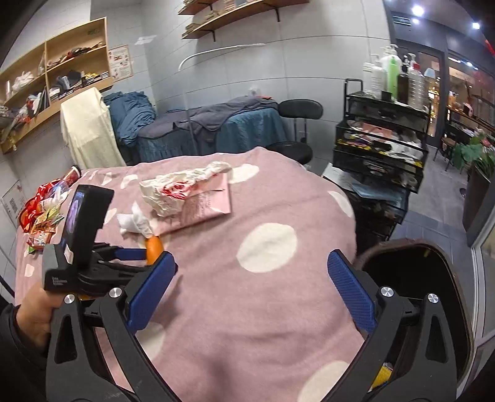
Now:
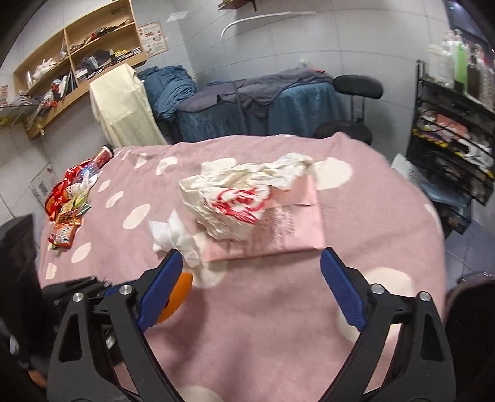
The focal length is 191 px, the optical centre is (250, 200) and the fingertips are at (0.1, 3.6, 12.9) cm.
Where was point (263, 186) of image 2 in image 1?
[192, 179]
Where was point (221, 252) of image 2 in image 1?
[166, 226]
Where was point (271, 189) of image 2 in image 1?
[196, 181]
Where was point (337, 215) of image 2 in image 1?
[242, 196]
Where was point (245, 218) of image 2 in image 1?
[179, 196]
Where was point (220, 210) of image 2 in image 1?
[164, 194]
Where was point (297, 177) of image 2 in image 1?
[213, 172]
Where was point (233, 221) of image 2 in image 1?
[172, 199]
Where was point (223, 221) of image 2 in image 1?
[166, 201]
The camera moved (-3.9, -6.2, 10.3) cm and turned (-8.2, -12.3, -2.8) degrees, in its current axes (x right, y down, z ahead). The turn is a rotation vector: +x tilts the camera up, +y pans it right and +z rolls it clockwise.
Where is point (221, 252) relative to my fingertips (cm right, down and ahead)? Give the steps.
Match in image 1: (166, 226)
Lens distortion: small
Without the rotation = (166, 226) rotated by (8.2, 12.3, 2.8) degrees = (211, 195)
Parallax in y = 195 - 252 = -57 px
Pixels from centre = 195 - 200 = -5 px
Depth = (focal length × move down - pixels from centre × move ahead) / parallax = (191 × (-6.2) - (-5) × 10.3) / (-57) = (-1184.2 - (-51.5)) / (-57) = -1132.7 / (-57) = 19.9 cm
Right of the camera ≈ -3.1 cm
Down from the camera ≈ 5.6 cm
From the fingertips = (right, down, depth) - fingertips = (-3.1, 5.6, 19.9) - (0.1, 3.6, 12.9) = (-3.2, 2.0, 7.0) cm
Would the fingertips close on that exact spot? no
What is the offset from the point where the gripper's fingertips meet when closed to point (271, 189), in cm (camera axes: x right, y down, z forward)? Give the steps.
Match in image 1: (196, 181)
Lens distortion: small
Without the rotation = (196, 181) rotated by (8.2, 12.3, 2.8) degrees = (239, 152)
Parallax in y = 152 - 189 = -37 px
Pixels from centre = 152 - 200 = -48 px
Depth = (focal length × move down - pixels from centre × move ahead) / parallax = (191 × (-6.2) - (-48) × 10.3) / (-37) = (-1184.2 - (-494.4)) / (-37) = -689.8 / (-37) = 18.6 cm
Right of the camera = (x - centre x) × depth / focal length = (271 - 250) × 18.6 / 191 = 2.0 cm
Down from the camera = (y - centre y) × depth / focal length = (189 - 200) × 18.6 / 191 = -1.1 cm
From the fingertips = (right, down, depth) - fingertips = (2.0, -1.1, 18.6) - (0.1, 3.6, 12.9) = (1.9, -4.7, 5.7) cm
Would the fingertips close on that exact spot? no
